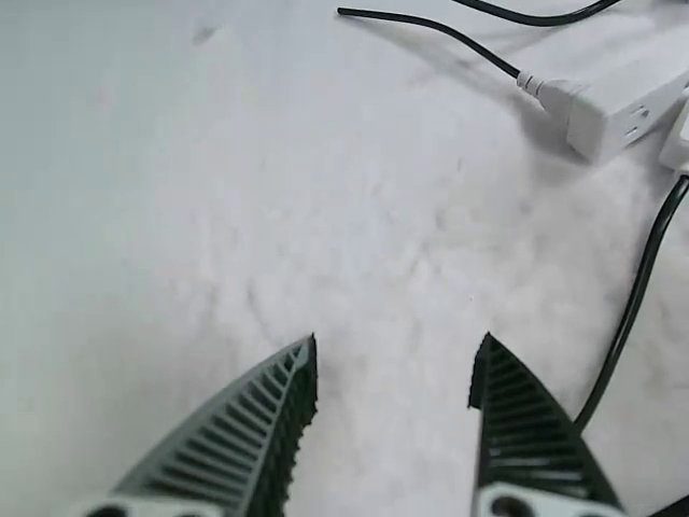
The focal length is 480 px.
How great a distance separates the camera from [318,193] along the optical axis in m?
0.245

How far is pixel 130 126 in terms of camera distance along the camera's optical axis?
0.963 feet

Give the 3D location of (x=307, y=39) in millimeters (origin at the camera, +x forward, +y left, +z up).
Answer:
(300, 24, 136)

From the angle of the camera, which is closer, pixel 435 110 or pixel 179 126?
pixel 435 110

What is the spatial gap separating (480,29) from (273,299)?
0.192 metres

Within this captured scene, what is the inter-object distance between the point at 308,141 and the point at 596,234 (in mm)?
148

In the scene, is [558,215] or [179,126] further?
[179,126]

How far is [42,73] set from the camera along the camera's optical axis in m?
0.335

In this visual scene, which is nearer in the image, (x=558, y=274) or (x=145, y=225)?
(x=558, y=274)

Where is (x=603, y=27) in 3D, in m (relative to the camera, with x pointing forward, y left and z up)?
(0.260, -0.138, 0.124)

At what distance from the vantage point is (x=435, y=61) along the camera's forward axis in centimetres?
27.2

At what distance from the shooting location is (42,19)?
367mm

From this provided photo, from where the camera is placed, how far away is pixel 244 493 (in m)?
0.077

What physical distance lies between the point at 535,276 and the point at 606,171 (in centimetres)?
6.3

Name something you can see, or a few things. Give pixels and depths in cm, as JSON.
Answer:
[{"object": "white outlet block", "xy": [614, 101], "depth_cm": 19.8}]

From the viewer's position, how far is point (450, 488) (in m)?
0.174

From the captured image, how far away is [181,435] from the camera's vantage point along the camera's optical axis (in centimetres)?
8.9

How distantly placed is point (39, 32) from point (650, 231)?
1.372 ft
